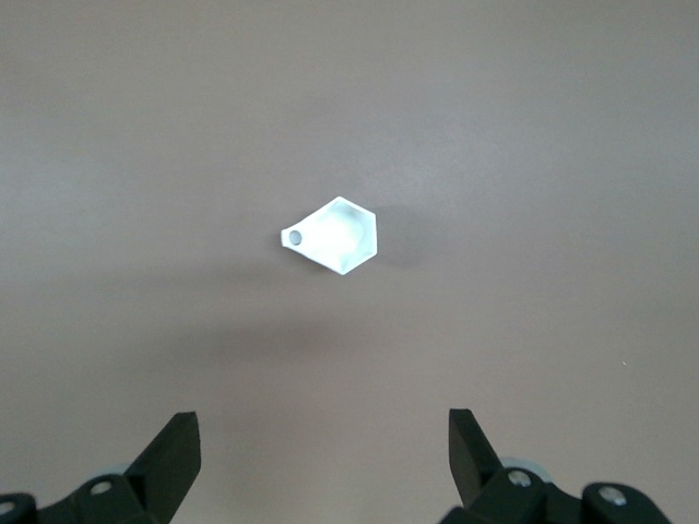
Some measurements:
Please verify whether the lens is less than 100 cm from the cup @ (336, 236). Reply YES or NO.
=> YES
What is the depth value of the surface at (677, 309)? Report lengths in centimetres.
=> 58.0 cm
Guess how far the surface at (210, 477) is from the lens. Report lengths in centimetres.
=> 61.7 cm
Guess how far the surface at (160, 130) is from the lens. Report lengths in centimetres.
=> 55.4 cm
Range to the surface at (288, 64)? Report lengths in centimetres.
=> 54.2 cm
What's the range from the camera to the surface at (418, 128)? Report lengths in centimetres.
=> 55.1 cm
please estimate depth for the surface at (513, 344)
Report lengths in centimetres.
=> 58.8 cm
